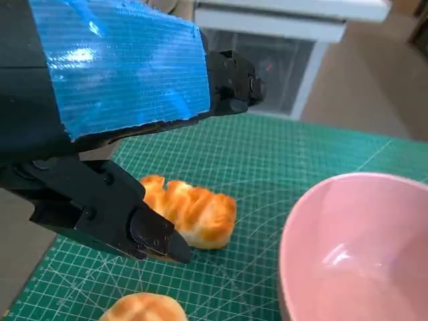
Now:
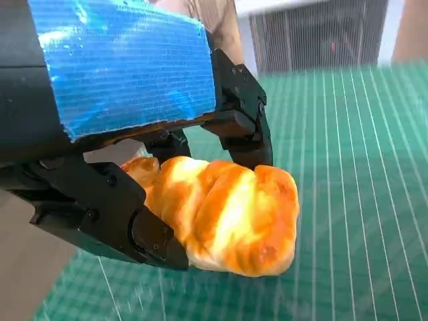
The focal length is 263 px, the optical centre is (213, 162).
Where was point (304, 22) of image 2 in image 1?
[250, 41]
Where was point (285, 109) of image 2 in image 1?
[228, 138]
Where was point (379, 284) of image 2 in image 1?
[263, 254]
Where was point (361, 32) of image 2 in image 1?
[292, 64]
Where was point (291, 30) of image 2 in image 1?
[238, 45]
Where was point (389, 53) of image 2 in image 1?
[308, 87]
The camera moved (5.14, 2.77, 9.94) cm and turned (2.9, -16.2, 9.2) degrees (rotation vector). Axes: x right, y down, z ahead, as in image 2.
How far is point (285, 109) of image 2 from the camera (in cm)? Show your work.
Match in image 1: (228, 138)
Lens distortion: small
Without the rotation = (228, 138) rotated by (-2.9, 16.2, -9.2) degrees = (302, 142)
Parallax in y = 142 − 109 = 33 px
Pixels from centre = 142 − 162 = -20 px
Depth = (focal length × move down − pixels from centre × move ahead) / parallax = (263 × 2.77 − (-20) × 9.94) / 33 = (728.51 − (-198.8)) / 33 = 927.31 / 33 = 28.1 cm
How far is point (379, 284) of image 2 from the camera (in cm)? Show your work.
Match in image 1: (263, 254)
Lens distortion: small
Without the rotation = (263, 254) rotated by (-2.9, 16.2, -9.2) degrees = (366, 264)
Parallax in y = 264 − 284 = -20 px
Pixels from centre = 264 − 162 = 102 px
Depth = (focal length × move down − pixels from centre × move ahead) / parallax = (263 × 2.77 − 102 × 9.94) / (-20) = (728.51 − 1013.88) / (-20) = -285.37 / (-20) = 14.3 cm
